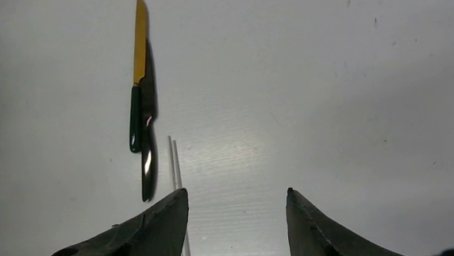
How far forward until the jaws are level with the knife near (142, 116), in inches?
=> Close to 7.8in.
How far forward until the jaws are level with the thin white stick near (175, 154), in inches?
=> Close to 6.2in.
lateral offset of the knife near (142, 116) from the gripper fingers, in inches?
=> For the knife near (142, 116): 4.9in left.
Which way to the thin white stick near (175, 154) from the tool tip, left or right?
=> Pretty sure it's left.
